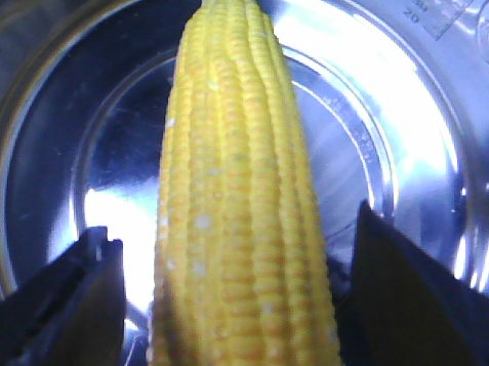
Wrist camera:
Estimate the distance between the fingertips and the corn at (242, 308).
About 1.3 centimeters

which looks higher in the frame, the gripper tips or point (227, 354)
The gripper tips

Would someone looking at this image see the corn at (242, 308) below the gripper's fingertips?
Yes

